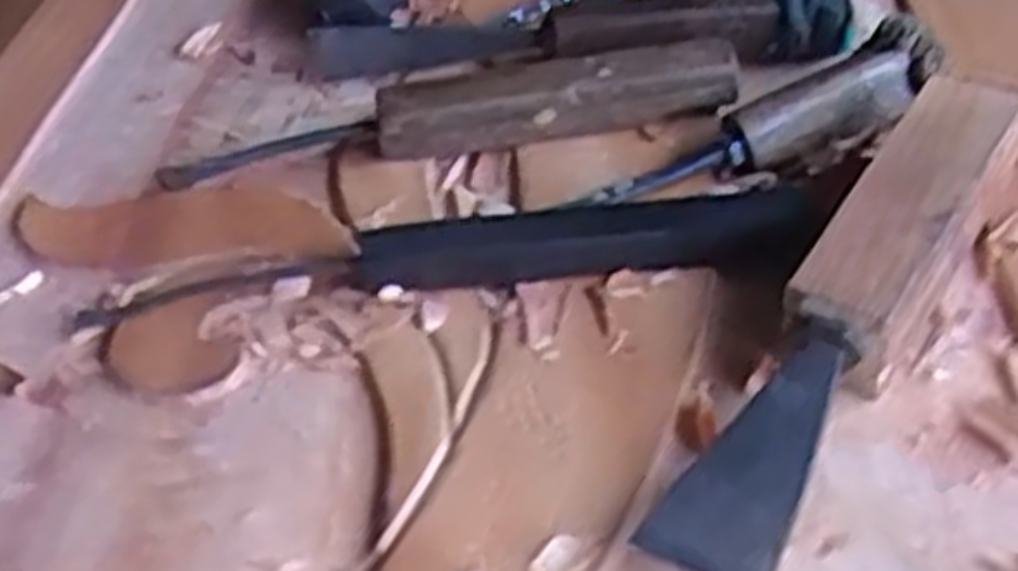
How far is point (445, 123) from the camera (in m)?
0.485
